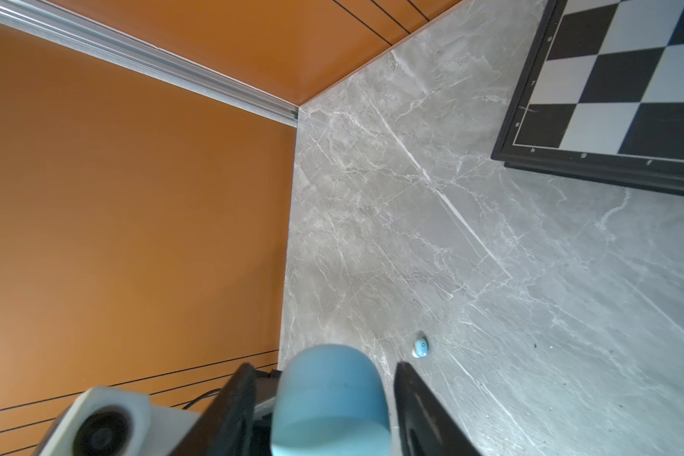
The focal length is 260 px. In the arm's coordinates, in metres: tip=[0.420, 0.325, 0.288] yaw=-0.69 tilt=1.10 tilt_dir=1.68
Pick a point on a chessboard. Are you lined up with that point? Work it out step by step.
Chessboard: at (606, 119)
Spot straight below the gripper: (321, 375)
Gap right in the picture ≈ 0.066 m
Gap up in the picture ≈ 0.146 m
Picture right, in the arm's axes = (cos(yaw), sin(yaw)) = (cos(-0.69), sin(-0.69)) = (0.771, -0.637)
Picture up, in the arm's axes = (-sin(yaw), cos(yaw)) = (0.637, 0.771)
Move = gap right × picture right + gap up × picture up = 0.066 × (0.771, -0.637) + 0.146 × (0.637, 0.771) = (0.144, 0.071) m
Target = tip + move = (0.420, 0.325) + (0.144, 0.071) = (0.564, 0.396) m
Distance to move = √(0.144² + 0.071²) = 0.161 m
Lined up (within 0.02 m)? 0.161 ≥ 0.02, so no
